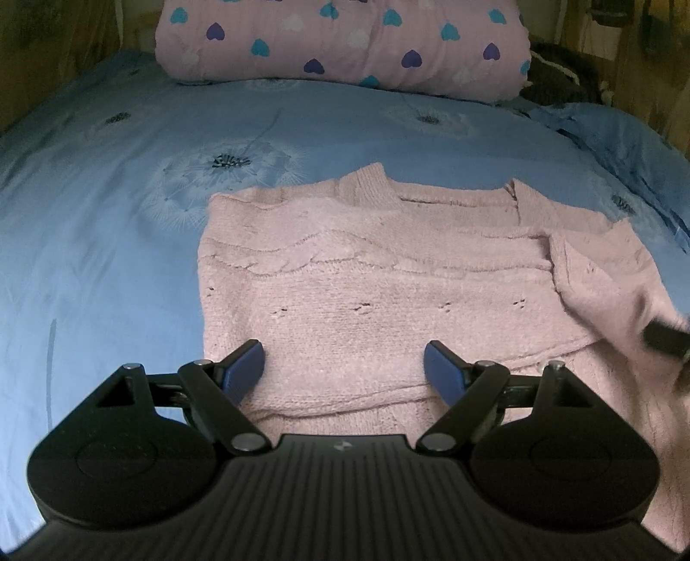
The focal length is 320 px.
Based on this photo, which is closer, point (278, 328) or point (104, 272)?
point (278, 328)

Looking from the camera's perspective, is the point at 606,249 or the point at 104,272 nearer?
the point at 104,272

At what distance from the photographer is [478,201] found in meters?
0.298

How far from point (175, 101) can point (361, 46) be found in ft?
1.266

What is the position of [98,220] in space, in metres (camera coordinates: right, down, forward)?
(-0.238, -0.048, 0.242)

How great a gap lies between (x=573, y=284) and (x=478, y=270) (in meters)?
0.079

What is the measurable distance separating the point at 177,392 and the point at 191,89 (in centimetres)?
72.7

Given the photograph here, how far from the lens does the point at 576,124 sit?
0.574 meters

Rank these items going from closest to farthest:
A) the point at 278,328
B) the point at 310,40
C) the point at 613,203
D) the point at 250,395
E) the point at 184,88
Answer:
the point at 250,395
the point at 278,328
the point at 613,203
the point at 310,40
the point at 184,88

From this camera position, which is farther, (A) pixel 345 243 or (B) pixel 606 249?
(B) pixel 606 249

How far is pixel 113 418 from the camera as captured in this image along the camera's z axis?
5.5cm

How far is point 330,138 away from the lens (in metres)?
0.390

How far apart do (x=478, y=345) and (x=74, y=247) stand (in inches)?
13.06

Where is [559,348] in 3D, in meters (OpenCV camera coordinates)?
(0.140, 0.051, 0.172)

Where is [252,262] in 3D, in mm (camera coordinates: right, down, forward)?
(-57, -5, 193)

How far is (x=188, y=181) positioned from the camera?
29.5 cm

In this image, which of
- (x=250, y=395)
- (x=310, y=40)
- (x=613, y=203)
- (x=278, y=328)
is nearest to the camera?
(x=250, y=395)

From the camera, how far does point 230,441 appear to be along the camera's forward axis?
0.198 feet

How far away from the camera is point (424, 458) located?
55mm

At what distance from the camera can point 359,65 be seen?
556 millimetres

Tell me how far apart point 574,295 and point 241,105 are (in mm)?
544

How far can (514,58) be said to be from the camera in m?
0.522

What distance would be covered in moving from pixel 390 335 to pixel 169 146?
37.7cm
